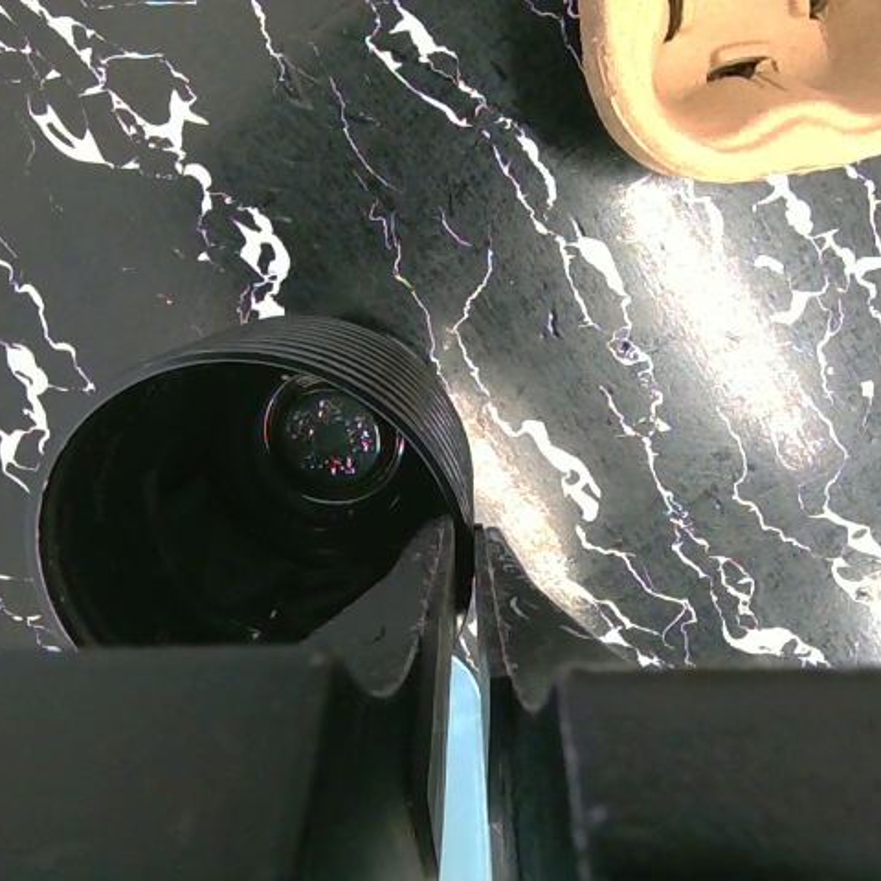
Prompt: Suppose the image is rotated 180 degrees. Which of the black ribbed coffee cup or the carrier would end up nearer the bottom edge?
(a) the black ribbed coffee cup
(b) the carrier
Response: b

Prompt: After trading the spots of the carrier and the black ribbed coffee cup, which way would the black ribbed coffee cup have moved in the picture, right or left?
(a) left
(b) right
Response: b

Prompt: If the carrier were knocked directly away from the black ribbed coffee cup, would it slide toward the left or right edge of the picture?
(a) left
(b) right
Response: b

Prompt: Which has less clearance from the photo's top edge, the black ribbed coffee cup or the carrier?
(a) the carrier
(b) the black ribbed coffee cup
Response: a

